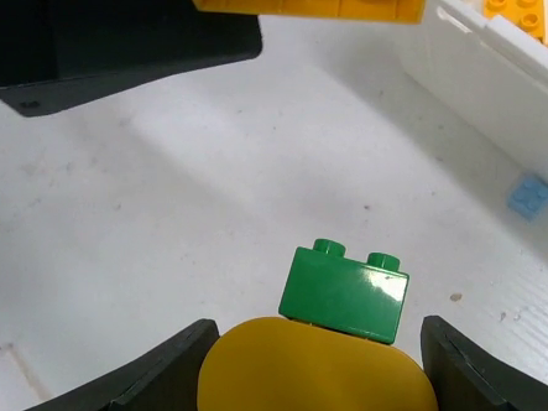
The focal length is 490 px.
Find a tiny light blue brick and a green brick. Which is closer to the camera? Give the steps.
Tiny light blue brick: at (530, 193), depth ≈ 24.7 cm
Green brick: at (345, 291), depth ≈ 12.9 cm
Comparison: 12.9 < 24.7
Answer: green brick
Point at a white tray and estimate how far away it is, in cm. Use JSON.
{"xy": [533, 102], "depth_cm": 19.7}
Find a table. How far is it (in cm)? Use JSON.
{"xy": [125, 201], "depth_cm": 31.6}
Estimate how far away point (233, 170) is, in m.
0.30
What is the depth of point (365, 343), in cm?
12.5
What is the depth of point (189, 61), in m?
0.14
